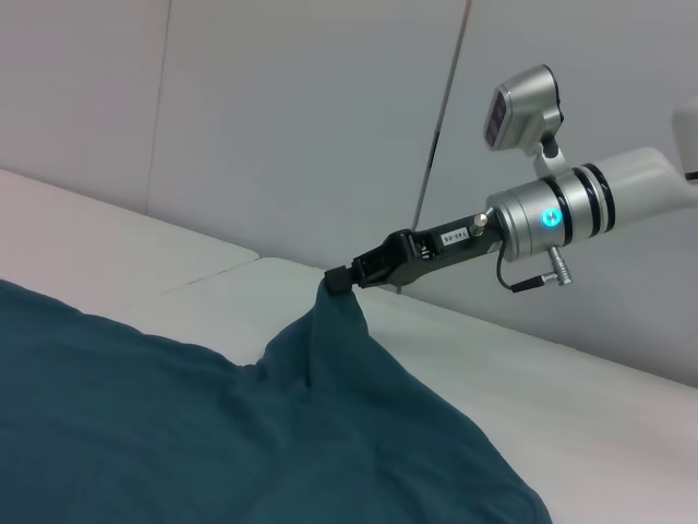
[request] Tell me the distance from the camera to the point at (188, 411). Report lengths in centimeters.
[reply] about 45.4cm
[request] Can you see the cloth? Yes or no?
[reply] yes
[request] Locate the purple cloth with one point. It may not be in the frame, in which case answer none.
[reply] none
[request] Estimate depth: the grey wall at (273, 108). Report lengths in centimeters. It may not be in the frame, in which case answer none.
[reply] about 85.9cm
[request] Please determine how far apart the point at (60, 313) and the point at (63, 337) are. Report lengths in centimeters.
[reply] about 4.4cm
